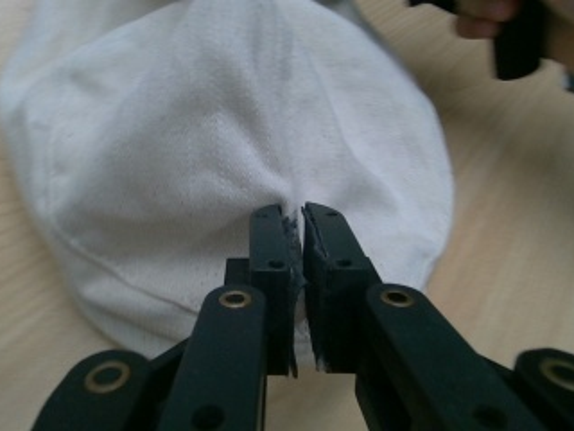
Q1. What is the true 3D distance from pixel (241, 164) to pixel (524, 281)?
A: 0.243 metres
B: 0.143 metres
C: 0.085 metres
D: 0.050 metres
A1. B: 0.143 metres

Q2. What is the true 3D distance from pixel (158, 153) to pixel (551, 223)?
A: 0.197 metres
B: 0.279 metres
C: 0.394 metres
D: 0.140 metres
A2. A: 0.197 metres

Q3. What is the true 3D distance from pixel (11, 92) to pixel (504, 131)?
A: 0.270 metres
B: 0.547 metres
C: 2.244 metres
D: 1.108 metres
A3. A: 0.270 metres

Q4. Does pixel (11, 92) sit beyond the 0.1 metres mark from the camera?
A: Yes
B: No
A4. A: Yes

Q5. Who's closer to the camera, pixel (551, 223) or pixel (241, 164)?
A: pixel (241, 164)
B: pixel (551, 223)
A5. A: pixel (241, 164)

